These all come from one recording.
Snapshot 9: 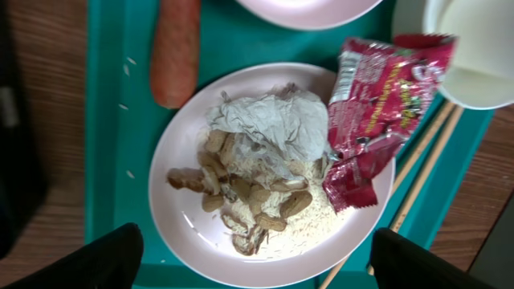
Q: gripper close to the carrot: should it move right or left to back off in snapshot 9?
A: right
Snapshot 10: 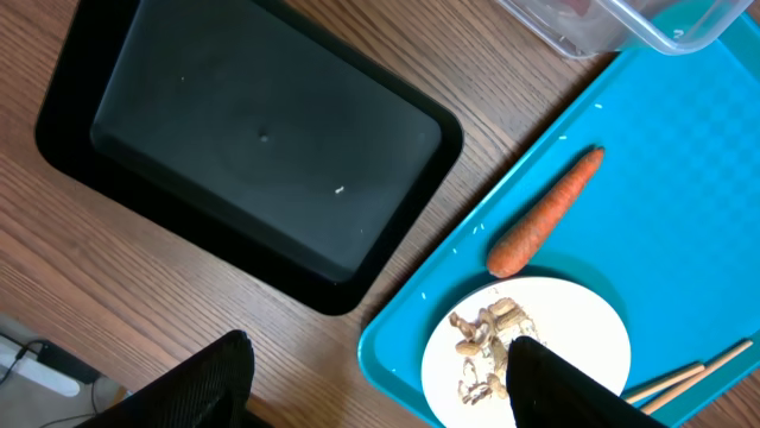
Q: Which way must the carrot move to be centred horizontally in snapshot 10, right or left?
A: left
